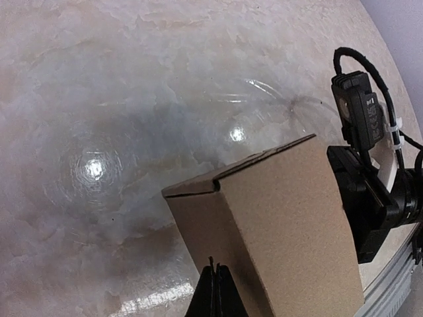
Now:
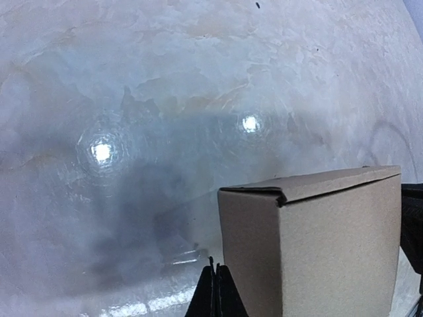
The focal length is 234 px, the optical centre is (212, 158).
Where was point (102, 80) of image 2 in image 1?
[124, 11]
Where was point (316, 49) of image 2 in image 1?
[257, 7]
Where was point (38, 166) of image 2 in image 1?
[82, 47]
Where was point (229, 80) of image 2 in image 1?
[197, 16]
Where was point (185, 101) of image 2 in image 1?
[171, 23]
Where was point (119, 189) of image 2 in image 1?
[131, 58]
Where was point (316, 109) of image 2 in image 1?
[258, 36]
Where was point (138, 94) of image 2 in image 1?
[144, 18]
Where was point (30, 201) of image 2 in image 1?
[73, 63]
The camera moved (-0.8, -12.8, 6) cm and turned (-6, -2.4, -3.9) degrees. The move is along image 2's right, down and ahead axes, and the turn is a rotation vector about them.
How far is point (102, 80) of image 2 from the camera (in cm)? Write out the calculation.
Same point in image 1: (124, 11)
Lens distortion: too large to triangulate
Depth: about 11.7 cm
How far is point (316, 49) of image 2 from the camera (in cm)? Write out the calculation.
Same point in image 1: (257, 7)
Lens distortion: too large to triangulate
Depth: about 17.9 cm
